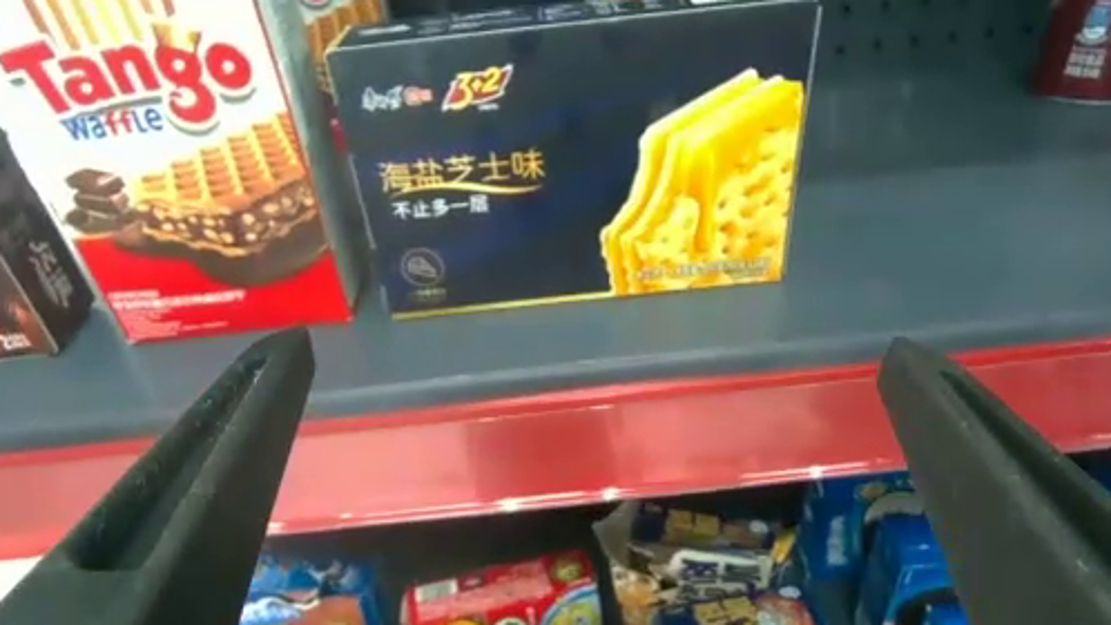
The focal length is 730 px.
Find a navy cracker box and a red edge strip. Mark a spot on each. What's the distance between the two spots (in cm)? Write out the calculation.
Navy cracker box: pixel (574, 148), depth ≈ 25.3 cm
Red edge strip: pixel (643, 438), depth ≈ 25.2 cm
Difference in the image plane ≈ 10.3 cm
Depth difference = 25.3 - 25.2 = 0.1 cm
Straight-line distance = √(difference in the image plane² + depth difference²) = √(10.3² + 0.1²) = 10.3 cm
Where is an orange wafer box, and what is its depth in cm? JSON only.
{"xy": [159, 114], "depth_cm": 23.9}
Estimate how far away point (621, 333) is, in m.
0.268
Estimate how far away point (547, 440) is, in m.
0.252
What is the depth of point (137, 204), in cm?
25.9
